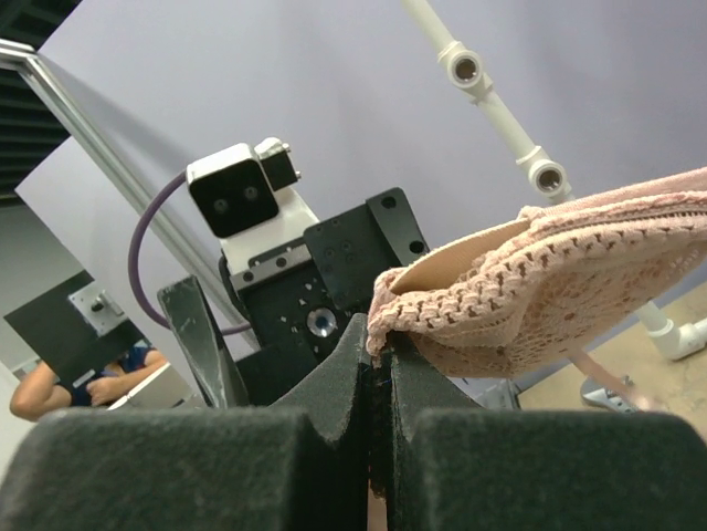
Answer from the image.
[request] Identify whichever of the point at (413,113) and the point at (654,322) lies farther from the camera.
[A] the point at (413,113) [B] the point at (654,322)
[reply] A
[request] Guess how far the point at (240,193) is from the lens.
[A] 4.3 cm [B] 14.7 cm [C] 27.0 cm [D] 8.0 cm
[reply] C
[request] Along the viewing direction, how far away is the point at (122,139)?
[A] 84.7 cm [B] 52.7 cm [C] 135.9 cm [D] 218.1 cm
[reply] A
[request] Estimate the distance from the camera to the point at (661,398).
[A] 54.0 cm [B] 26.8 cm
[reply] A
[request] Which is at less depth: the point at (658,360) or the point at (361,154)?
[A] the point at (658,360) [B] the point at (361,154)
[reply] A
